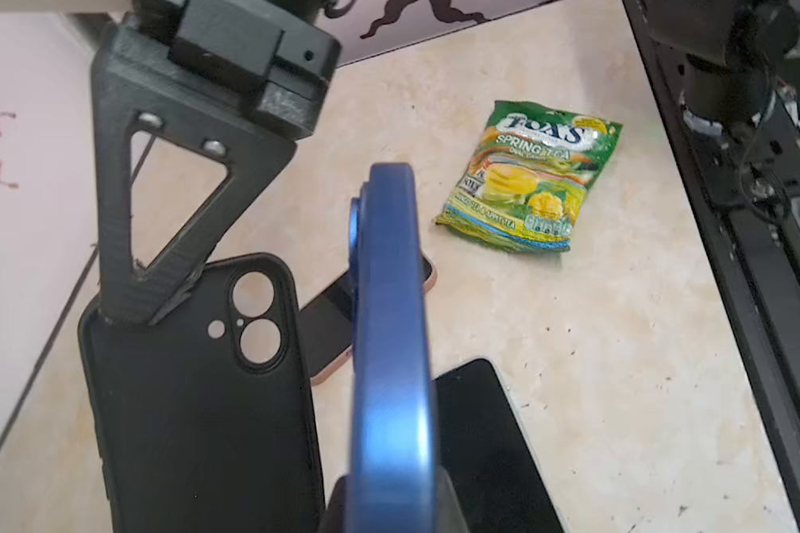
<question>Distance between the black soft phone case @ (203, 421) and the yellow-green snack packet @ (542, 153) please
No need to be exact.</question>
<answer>approximately 39 cm</answer>
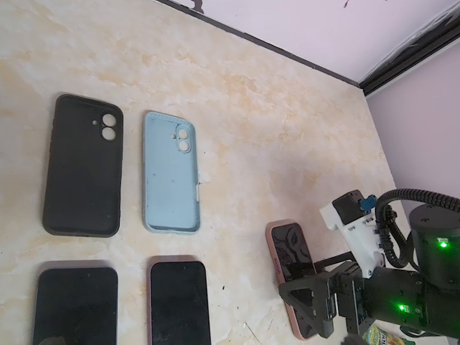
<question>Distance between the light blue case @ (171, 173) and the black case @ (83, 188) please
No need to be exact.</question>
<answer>approximately 11 cm</answer>
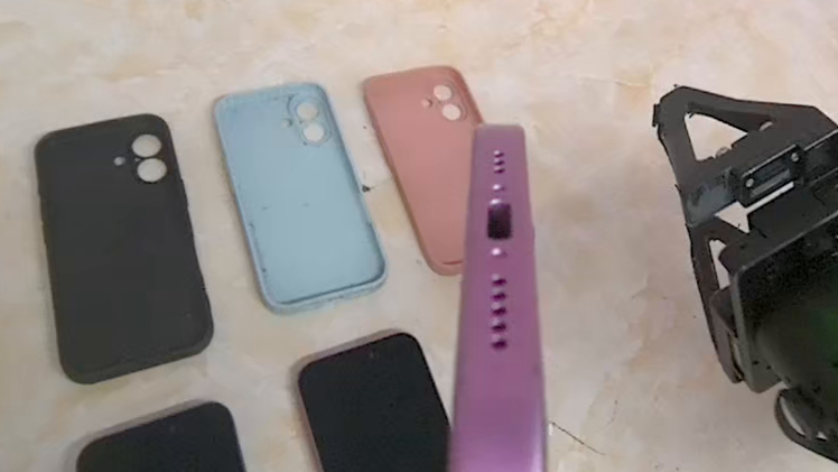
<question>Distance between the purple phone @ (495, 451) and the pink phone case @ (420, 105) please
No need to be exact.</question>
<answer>approximately 47 cm</answer>
